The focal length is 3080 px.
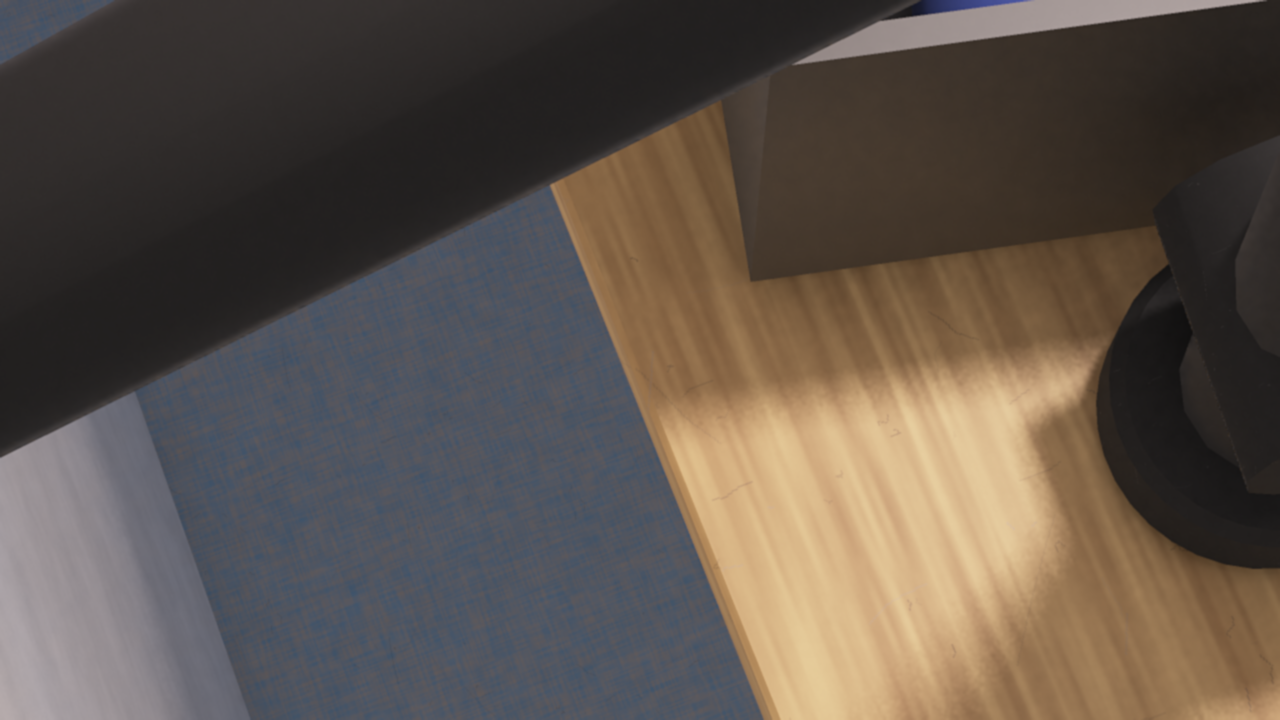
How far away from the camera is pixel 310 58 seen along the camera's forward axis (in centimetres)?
43.4

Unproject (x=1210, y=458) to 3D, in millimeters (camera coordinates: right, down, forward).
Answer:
(160, 28, 865)

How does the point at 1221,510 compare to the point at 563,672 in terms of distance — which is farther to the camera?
the point at 563,672

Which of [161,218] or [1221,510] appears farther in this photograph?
[1221,510]

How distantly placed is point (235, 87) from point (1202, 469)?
48.1cm

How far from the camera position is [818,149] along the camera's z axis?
0.81 m

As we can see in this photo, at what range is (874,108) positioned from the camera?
0.79 meters

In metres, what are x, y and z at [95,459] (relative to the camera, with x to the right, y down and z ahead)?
(-0.248, 0.045, 1.402)

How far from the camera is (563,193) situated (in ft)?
3.05

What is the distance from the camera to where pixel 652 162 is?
93.0 centimetres

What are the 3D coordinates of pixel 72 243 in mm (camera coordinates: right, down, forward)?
(-83, -17, 453)

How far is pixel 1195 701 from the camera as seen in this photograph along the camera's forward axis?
883mm

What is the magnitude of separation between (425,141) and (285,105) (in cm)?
2.1

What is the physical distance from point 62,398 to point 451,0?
0.320ft

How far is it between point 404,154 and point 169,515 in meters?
1.35

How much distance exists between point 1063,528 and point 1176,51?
0.17 metres

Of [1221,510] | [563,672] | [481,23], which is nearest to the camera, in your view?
[481,23]

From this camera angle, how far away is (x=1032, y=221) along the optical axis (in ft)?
2.95

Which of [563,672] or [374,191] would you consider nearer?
[374,191]

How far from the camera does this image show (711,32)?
0.42m

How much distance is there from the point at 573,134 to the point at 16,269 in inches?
3.44

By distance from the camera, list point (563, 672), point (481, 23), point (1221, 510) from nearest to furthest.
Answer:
point (481, 23), point (1221, 510), point (563, 672)

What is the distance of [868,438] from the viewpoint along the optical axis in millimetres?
905
